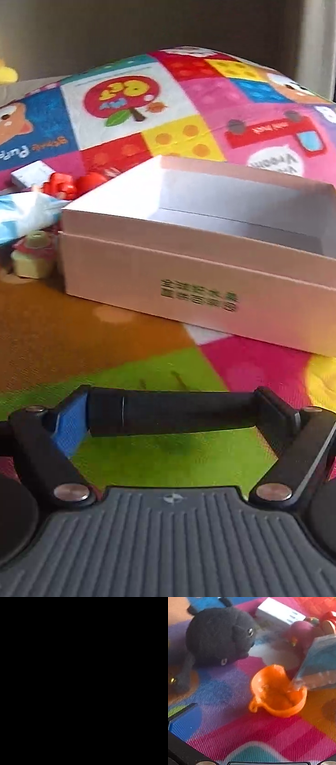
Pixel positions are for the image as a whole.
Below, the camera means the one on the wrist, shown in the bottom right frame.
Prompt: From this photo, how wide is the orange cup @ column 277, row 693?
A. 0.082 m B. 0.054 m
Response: B.

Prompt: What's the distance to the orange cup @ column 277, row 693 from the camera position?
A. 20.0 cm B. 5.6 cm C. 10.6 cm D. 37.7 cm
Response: A.

